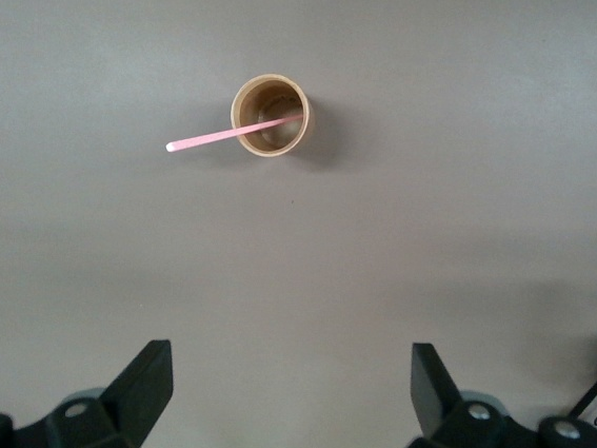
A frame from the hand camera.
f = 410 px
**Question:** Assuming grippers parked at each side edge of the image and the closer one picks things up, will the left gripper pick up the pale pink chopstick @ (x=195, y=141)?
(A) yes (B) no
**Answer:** (A) yes

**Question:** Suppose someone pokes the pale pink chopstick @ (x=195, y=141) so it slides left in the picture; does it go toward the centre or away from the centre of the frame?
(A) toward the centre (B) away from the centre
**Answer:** (B) away from the centre

